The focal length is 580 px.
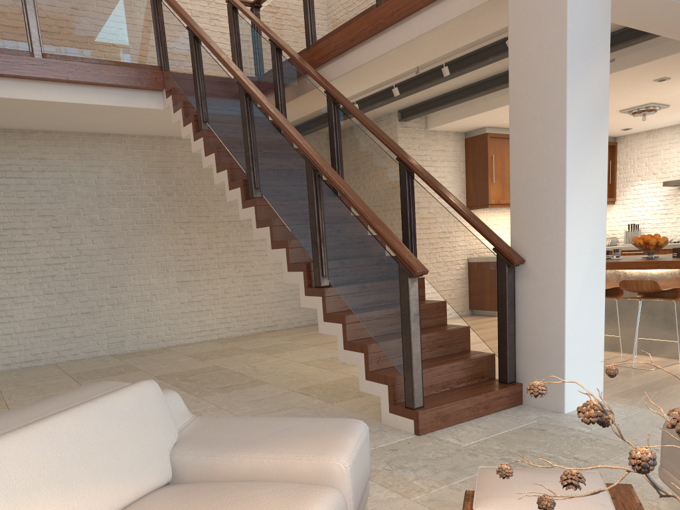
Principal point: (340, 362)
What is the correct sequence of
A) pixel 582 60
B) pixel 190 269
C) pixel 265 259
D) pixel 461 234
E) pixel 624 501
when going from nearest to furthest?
pixel 624 501, pixel 582 60, pixel 461 234, pixel 190 269, pixel 265 259

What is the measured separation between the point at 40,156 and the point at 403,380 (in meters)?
5.84

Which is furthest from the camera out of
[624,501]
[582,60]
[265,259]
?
[265,259]

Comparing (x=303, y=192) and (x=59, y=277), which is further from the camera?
(x=59, y=277)

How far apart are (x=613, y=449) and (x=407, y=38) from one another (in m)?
3.73

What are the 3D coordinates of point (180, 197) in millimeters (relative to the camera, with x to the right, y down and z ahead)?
(-2227, -2315, 8106)

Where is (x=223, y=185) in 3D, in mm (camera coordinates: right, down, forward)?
(-1697, -2582, 8429)

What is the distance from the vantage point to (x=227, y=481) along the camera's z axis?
211 cm

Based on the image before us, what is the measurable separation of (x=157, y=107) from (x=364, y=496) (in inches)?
226

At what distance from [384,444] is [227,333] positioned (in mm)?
5616

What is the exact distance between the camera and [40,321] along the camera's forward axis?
7.31 meters

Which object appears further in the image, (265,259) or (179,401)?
(265,259)

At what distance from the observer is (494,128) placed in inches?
338

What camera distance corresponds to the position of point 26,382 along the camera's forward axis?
6.36 m

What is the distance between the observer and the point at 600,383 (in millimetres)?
4122

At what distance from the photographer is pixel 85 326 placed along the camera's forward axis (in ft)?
25.0

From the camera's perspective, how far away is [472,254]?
14.1 ft

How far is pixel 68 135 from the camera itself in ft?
23.7

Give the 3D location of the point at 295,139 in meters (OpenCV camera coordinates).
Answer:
(-0.33, -1.67, 4.33)

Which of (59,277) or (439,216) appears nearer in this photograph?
(439,216)

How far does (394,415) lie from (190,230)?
551 centimetres

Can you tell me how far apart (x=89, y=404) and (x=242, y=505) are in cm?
62

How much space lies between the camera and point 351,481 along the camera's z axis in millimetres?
2062
